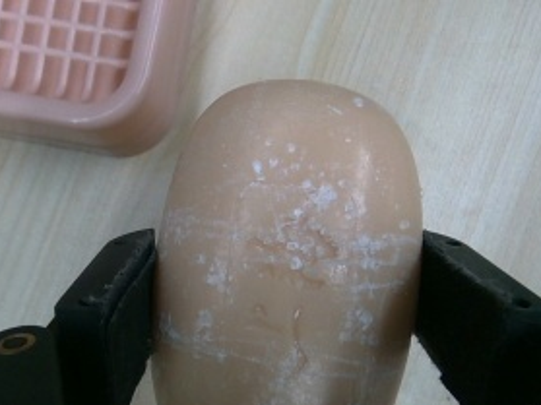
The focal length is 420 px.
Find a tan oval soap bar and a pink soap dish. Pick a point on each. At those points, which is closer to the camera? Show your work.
Tan oval soap bar: pixel (291, 237), depth ≈ 7.6 cm
Pink soap dish: pixel (45, 70), depth ≈ 12.0 cm
Depths: 7.6 < 12.0
Answer: tan oval soap bar
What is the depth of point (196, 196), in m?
0.081
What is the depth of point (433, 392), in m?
0.151
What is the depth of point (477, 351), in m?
0.072
